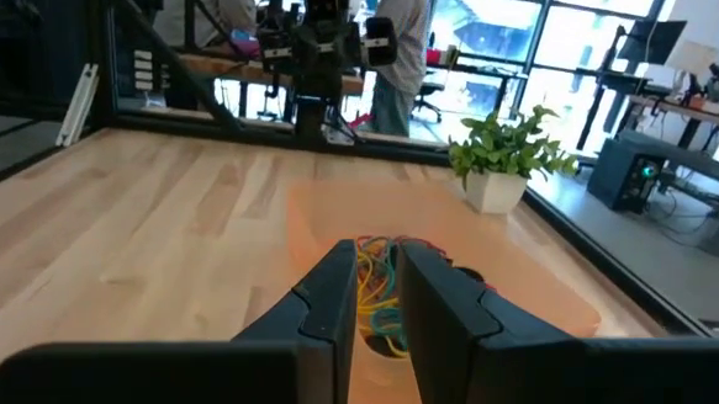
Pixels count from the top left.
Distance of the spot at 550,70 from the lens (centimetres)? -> ~413.1 cm.
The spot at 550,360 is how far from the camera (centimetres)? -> ~4.6 cm.
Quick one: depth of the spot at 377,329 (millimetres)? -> ~327 mm.
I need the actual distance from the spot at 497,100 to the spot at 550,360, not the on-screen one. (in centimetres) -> ~459.5 cm.
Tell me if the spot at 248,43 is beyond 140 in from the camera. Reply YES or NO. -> NO.
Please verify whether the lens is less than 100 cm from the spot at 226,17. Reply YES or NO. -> NO.
